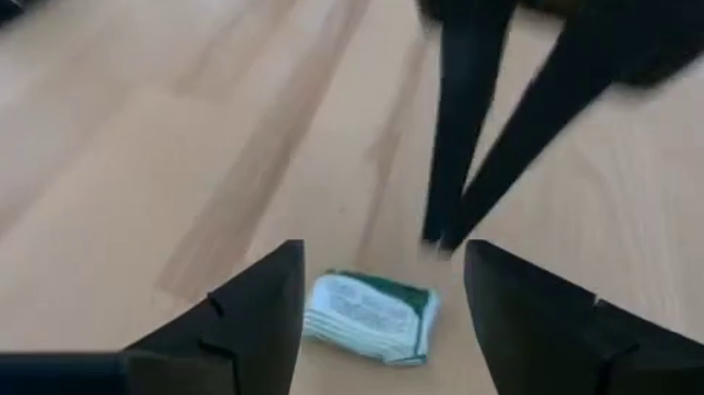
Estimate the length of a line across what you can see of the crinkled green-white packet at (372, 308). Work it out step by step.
Actual span: about 2.9 cm
Opposite edges: (361, 354), (380, 277)
Apparent span = sqrt((380 - 361)^2 + (354 - 277)^2) = 79 px
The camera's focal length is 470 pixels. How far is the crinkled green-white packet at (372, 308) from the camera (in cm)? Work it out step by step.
Distance from the camera = focal length * actual span / apparent span = 470 * 2.9 / 79 = 17.3 cm
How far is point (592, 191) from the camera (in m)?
0.240
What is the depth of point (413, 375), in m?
0.173
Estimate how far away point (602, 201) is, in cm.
23.7
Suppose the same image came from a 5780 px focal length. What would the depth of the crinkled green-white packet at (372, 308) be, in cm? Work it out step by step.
Distance from the camera = focal length * actual span / apparent span = 5780 * 2.9 / 79 = 212.2 cm
